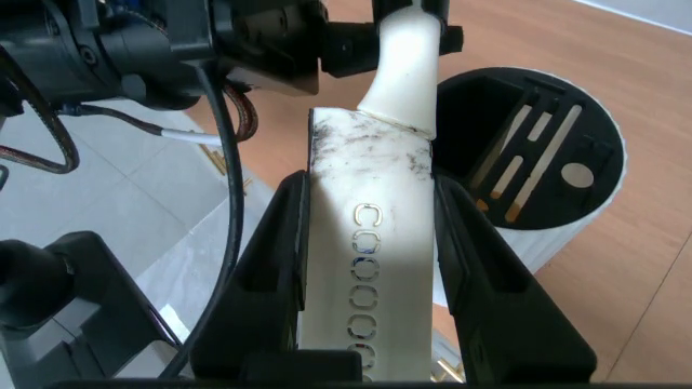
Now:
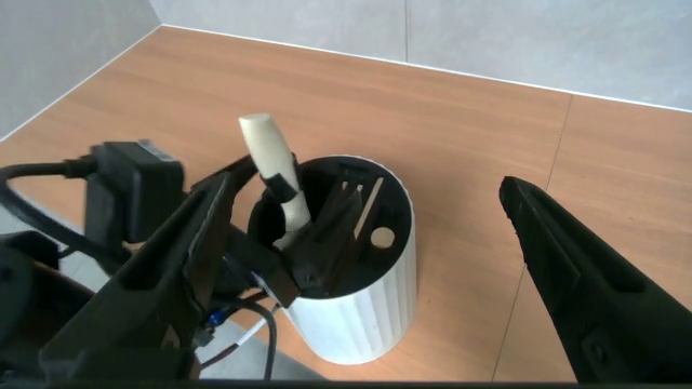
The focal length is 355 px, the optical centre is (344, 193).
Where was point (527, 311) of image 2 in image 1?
[668, 306]
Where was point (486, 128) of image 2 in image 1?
[652, 87]
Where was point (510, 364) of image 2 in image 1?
[637, 357]
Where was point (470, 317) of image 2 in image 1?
[595, 294]
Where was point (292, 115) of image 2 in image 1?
hidden
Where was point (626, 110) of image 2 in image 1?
out of view
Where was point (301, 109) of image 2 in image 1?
hidden
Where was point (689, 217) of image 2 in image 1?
out of view
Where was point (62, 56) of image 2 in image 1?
out of view
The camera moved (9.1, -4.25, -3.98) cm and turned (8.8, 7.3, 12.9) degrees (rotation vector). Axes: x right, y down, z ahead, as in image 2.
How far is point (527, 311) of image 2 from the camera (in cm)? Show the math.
Match in image 1: (668, 306)
Lens distortion: small
Without the rotation = (668, 306) rotated by (-8.8, -7.3, -12.9) degrees = (626, 286)
Parallax in x = 626 - 527 = 99 px
Pixels from centre = 626 - 344 = 282 px
Depth = (focal length * move right - pixels from centre * move ahead) / parallax = (355 * 9.1 - 282 * (-3.98)) / 99 = (3230.5 - (-1122.36)) / 99 = 4352.86 / 99 = 44.0 cm
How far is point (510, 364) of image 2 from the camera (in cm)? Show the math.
Match in image 1: (637, 357)
Lens distortion: small
Without the rotation = (637, 357) rotated by (-8.8, -7.3, -12.9) degrees = (617, 342)
Parallax in x = 617 - 510 = 107 px
Pixels from centre = 617 - 344 = 273 px
Depth = (focal length * move right - pixels from centre * move ahead) / parallax = (355 * 9.1 - 273 * (-3.98)) / 107 = (3230.5 - (-1086.54)) / 107 = 4317.04 / 107 = 40.3 cm
